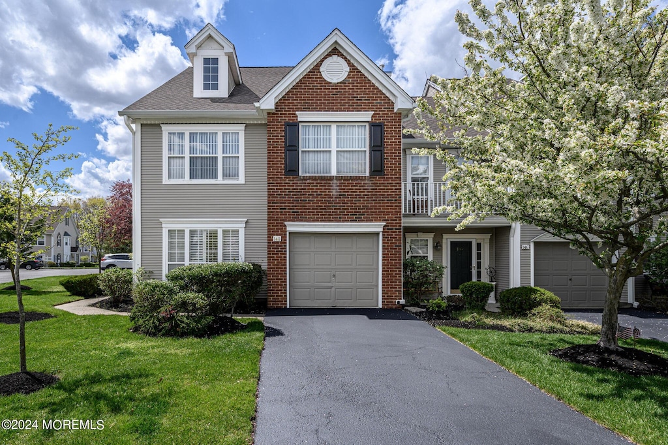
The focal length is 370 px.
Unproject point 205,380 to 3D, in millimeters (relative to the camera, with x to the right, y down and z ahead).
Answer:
(-1813, 2216, 5270)

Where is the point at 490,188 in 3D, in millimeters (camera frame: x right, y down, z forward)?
(2643, -566, 6309)

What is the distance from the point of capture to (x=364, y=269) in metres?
11.0

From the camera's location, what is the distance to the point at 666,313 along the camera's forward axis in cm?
1154

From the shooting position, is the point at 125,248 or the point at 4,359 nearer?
the point at 4,359

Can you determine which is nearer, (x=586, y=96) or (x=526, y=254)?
(x=586, y=96)

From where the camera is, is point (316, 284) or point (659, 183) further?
point (316, 284)

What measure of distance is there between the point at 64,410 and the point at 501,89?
8.56 m

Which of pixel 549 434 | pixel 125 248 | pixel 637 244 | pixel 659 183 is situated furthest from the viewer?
pixel 125 248

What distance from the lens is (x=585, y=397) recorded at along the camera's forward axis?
4965 mm

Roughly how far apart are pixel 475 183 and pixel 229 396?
5350 mm

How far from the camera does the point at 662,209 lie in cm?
564

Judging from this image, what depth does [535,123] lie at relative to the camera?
20.3 ft

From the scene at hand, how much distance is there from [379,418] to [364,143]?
805 cm

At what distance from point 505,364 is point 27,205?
7.95 m

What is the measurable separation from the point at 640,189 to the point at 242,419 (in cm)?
646

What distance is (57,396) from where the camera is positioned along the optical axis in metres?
4.72

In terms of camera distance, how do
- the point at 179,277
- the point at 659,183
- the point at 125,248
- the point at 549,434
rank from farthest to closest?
1. the point at 125,248
2. the point at 179,277
3. the point at 659,183
4. the point at 549,434

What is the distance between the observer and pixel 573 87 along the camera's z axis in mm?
6062

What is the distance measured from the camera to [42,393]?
4785 millimetres

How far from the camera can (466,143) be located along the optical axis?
7453 mm

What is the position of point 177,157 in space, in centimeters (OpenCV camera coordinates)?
(-480, -199, 1150)

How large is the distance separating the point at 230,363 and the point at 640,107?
22.5ft
